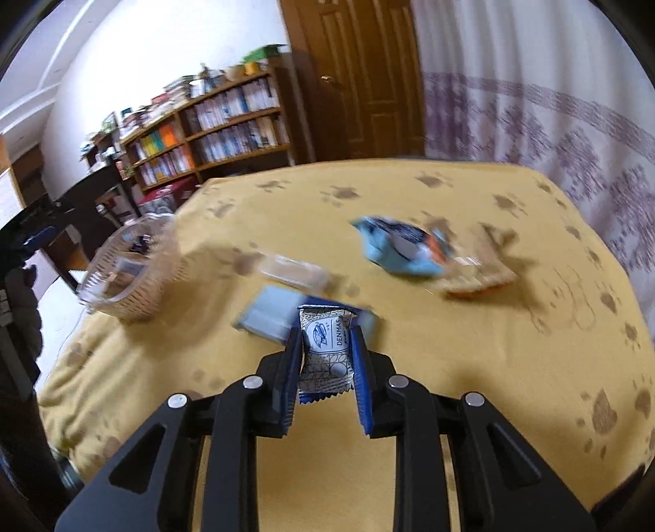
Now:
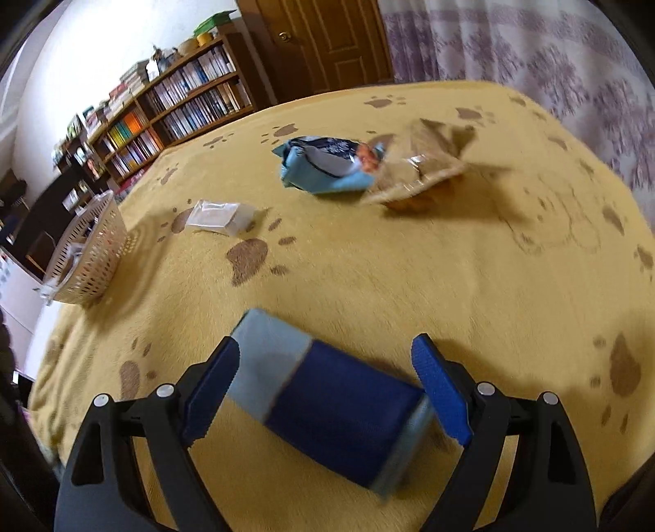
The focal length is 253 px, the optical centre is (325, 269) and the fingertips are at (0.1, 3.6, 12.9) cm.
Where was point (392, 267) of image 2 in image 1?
[448, 339]
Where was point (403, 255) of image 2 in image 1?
[457, 330]
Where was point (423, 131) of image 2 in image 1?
[485, 239]
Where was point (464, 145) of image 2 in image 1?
[506, 243]
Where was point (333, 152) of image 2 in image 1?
[407, 237]
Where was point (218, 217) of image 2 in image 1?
[300, 275]
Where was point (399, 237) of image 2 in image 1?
[454, 316]
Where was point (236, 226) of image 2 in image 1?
[319, 287]
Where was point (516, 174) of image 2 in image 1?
[539, 267]
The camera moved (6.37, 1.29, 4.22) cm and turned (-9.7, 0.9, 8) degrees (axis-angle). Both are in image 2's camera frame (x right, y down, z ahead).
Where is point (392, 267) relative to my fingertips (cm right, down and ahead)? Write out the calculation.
Same point in image 1: (448, 339)
Lens distortion: too large to triangulate
Estimated depth ≈ 15.1 cm
Right of the camera = (x - centre x) * depth / focal length = (392 - 325) * 15.1 / 253 = 4.0 cm
Down from the camera = (y - centre y) * depth / focal length = (267 - 269) * 15.1 / 253 = -0.1 cm
Offset = (right, down, depth) - fingertips = (4.0, -0.1, 15.1) - (0.1, 3.6, 12.9) = (3.9, -3.7, 2.2) cm
Would closing now pinch that exact spot? no
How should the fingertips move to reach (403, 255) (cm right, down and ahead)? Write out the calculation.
Same point in image 1: (457, 330)
Lens distortion: too large to triangulate
Estimated depth ≈ 15.3 cm
Right of the camera ≈ 4.9 cm
Down from the camera ≈ -0.9 cm
Offset = (right, down, depth) - fingertips = (4.9, -0.9, 15.3) - (0.1, 3.6, 12.9) = (4.8, -4.5, 2.4) cm
Would closing now pinch that exact spot? no
